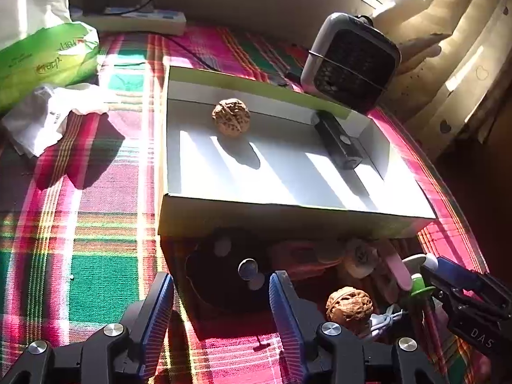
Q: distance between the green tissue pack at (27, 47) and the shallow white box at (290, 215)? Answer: ~26.4 cm
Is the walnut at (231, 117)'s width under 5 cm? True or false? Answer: true
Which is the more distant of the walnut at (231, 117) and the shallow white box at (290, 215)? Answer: The walnut lies farther out.
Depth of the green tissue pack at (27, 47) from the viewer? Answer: Somewhere near 16.0 cm.
